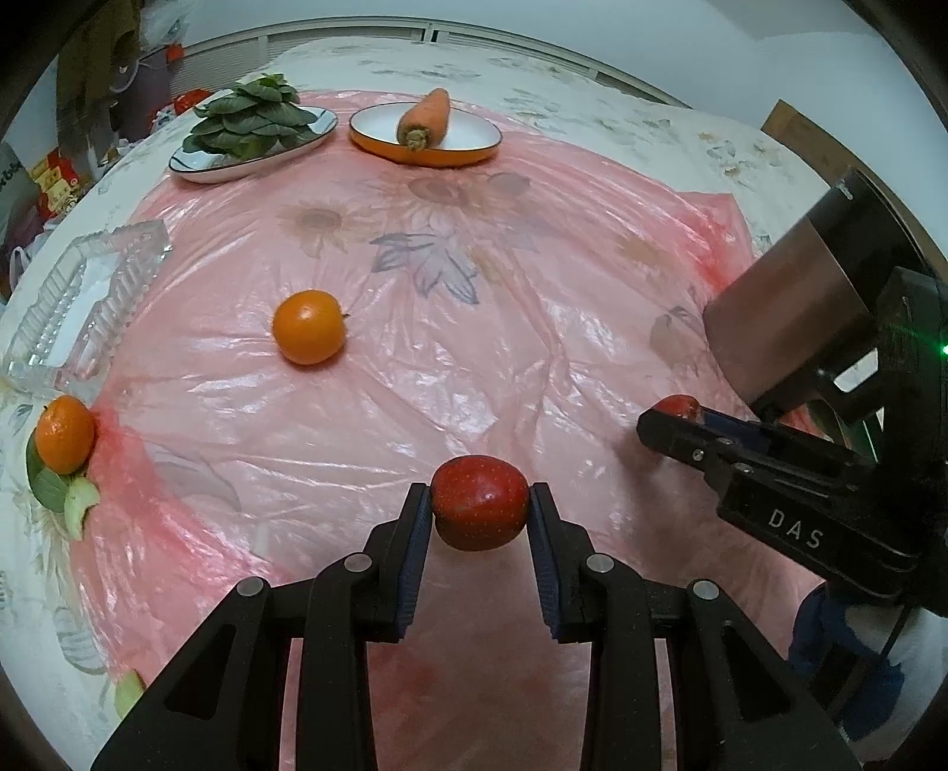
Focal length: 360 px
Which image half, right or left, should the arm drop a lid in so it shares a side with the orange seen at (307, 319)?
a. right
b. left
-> b
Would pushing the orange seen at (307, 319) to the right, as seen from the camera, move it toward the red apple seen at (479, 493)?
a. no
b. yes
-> b
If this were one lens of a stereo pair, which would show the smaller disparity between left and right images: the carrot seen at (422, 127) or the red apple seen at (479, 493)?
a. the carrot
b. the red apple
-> a
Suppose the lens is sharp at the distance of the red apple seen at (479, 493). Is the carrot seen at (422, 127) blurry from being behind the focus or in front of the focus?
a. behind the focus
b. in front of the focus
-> a
